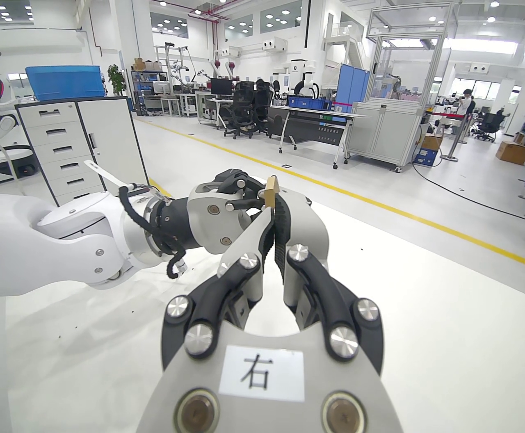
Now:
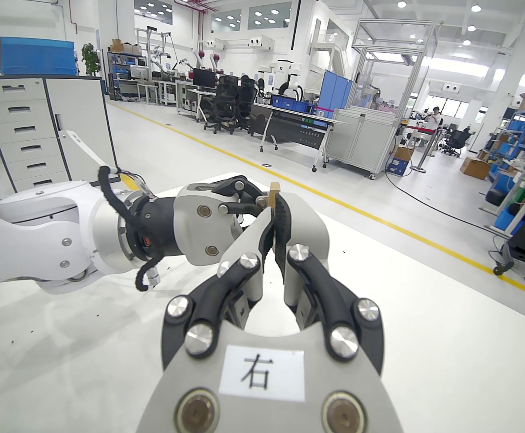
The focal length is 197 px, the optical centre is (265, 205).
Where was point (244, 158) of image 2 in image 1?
[263, 161]
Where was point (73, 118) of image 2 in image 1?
[105, 136]
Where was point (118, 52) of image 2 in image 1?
[141, 70]
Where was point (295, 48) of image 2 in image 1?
[308, 46]
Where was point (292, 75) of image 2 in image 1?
[306, 73]
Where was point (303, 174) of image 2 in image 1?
[324, 172]
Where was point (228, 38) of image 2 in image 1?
[242, 44]
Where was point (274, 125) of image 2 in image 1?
[291, 125]
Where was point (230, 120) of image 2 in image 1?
[248, 124]
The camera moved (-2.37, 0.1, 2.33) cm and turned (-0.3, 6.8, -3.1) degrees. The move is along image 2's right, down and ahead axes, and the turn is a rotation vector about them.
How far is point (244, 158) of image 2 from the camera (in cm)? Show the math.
In image 1: (263, 161)
Lens distortion: small
Corrected for the turn = (263, 161) rotated by (0.3, -6.8, 3.1) degrees = (242, 159)
Disparity in x = 242 − 244 = -2 px, too small to triangulate
Depth by eye ≈ 282.8 cm
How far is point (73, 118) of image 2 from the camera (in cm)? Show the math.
In image 1: (105, 136)
Lens distortion: too large to triangulate
Depth by eye ≈ 127.4 cm
